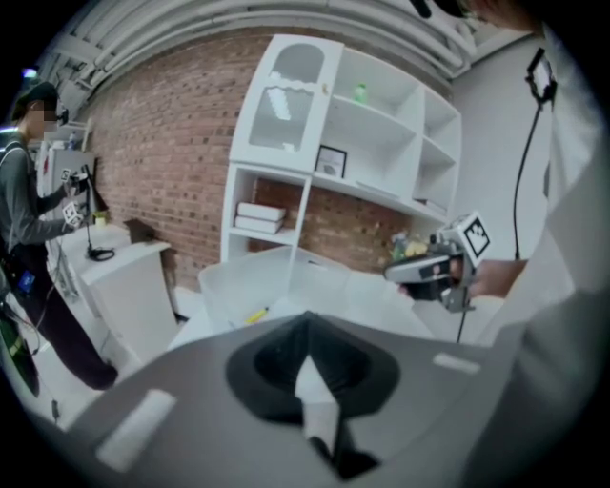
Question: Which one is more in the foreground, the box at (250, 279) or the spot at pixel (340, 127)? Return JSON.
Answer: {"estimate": "box at (250, 279)"}

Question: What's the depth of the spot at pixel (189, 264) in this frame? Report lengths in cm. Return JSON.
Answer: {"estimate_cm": 86}

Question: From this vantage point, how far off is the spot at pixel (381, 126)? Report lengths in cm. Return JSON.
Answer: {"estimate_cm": 48}

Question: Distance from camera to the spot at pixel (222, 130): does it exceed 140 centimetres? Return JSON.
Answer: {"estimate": false}

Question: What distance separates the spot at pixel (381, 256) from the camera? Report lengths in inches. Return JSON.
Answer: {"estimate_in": 35}

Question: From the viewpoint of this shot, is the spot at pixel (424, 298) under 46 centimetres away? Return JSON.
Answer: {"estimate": true}

